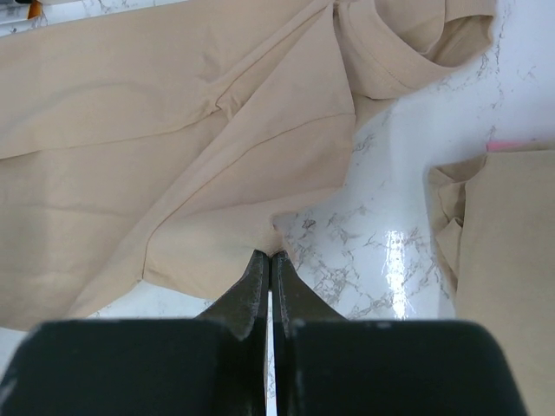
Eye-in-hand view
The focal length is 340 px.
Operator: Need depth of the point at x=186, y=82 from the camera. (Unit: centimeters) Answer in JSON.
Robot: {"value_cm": 33.9}
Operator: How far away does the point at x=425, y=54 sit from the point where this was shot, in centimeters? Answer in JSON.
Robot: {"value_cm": 26.1}
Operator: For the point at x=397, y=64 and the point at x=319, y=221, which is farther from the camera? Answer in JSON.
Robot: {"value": "point at x=319, y=221"}
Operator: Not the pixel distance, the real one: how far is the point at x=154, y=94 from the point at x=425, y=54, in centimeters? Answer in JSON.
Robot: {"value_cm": 25.6}
